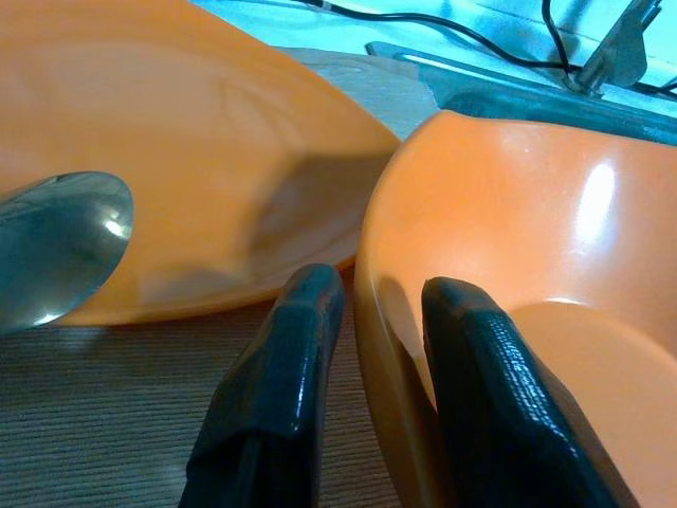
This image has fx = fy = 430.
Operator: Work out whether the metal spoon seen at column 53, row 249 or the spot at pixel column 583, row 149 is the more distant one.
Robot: The spot at pixel column 583, row 149.
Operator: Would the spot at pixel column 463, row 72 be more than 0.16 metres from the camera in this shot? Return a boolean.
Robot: True
